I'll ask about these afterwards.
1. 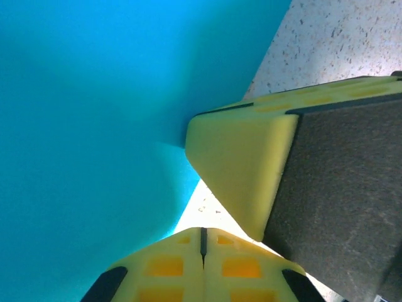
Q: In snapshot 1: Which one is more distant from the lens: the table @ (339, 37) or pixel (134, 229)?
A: The table @ (339, 37)
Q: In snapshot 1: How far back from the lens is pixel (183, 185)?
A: 105 mm
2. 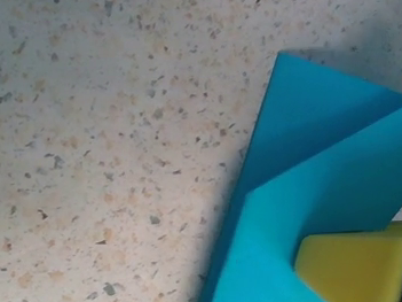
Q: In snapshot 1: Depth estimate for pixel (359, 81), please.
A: 80 mm
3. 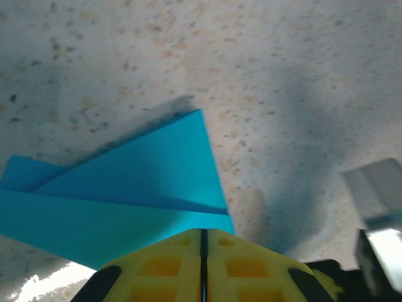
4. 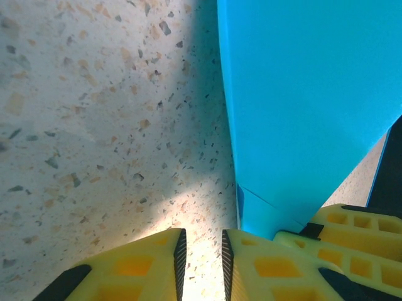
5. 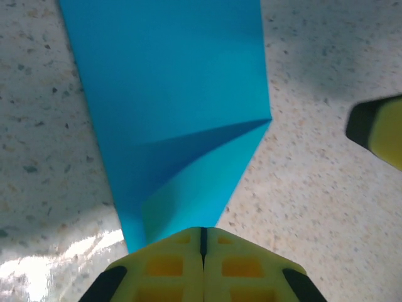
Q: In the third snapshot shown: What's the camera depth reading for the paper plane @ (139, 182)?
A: 99 mm
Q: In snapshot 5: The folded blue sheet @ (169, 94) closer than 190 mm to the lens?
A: Yes
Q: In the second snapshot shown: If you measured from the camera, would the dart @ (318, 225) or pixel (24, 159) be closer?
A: Pixel (24, 159)
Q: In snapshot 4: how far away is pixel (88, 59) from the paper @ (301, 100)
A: 75 mm
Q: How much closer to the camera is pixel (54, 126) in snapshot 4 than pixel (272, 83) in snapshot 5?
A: 77 mm
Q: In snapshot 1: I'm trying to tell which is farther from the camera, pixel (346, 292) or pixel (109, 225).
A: Pixel (109, 225)
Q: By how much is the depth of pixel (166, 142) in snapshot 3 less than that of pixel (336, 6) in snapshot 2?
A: 95 mm
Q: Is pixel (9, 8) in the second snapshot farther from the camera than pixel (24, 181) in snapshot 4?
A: Yes
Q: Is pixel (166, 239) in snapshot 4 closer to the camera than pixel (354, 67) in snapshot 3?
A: Yes
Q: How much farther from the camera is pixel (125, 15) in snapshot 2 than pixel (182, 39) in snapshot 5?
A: 21 mm
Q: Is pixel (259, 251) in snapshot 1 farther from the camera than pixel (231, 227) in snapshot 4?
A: No
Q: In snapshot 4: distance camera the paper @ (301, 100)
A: 94 mm
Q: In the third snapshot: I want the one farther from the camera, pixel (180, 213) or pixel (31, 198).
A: Pixel (180, 213)
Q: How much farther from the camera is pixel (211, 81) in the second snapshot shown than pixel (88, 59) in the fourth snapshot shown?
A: 91 mm
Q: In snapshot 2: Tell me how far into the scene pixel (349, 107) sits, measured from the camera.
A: 187 mm
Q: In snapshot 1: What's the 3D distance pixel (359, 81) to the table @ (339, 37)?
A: 92 mm
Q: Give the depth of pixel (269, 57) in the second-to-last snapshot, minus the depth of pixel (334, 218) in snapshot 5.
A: -106 mm
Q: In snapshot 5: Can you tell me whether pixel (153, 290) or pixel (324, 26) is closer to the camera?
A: Pixel (153, 290)
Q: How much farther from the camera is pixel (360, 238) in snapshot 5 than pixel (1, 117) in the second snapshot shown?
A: 105 mm
